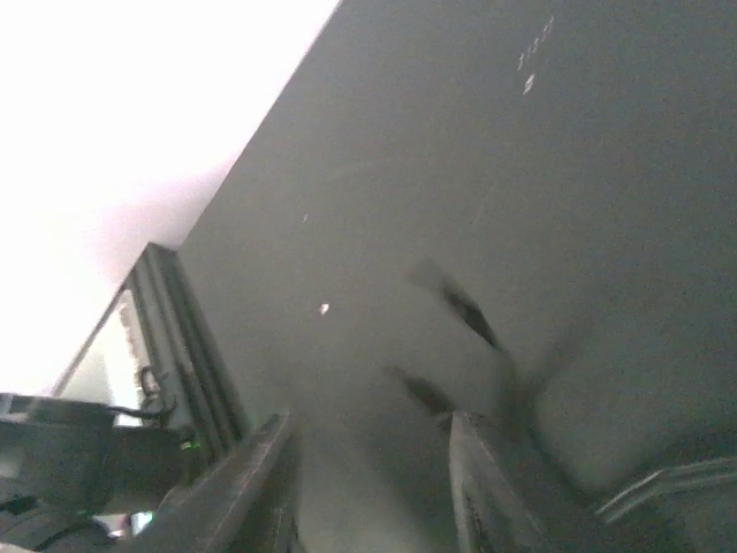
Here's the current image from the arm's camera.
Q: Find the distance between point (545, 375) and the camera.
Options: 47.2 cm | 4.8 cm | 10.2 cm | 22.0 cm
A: 22.0 cm
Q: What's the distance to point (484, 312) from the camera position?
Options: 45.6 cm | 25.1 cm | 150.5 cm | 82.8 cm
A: 25.1 cm
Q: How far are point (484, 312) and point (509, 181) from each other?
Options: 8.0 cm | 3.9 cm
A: 8.0 cm
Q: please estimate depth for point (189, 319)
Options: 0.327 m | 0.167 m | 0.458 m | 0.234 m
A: 0.458 m
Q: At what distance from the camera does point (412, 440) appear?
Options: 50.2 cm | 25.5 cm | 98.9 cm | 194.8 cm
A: 25.5 cm
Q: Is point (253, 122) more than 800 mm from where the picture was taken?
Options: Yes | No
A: No
